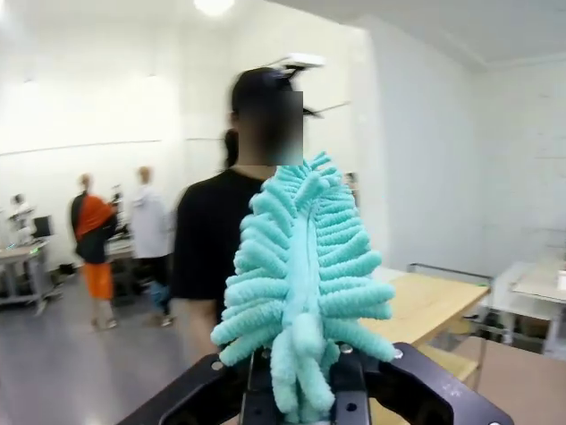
further back: the spot at pixel (269, 16) or the spot at pixel (69, 386):
The spot at pixel (269, 16)
depth at the spot at pixel (139, 214):
2.91m
relative depth the spot at pixel (80, 235) wrt the spot at pixel (516, 46):
0.77m
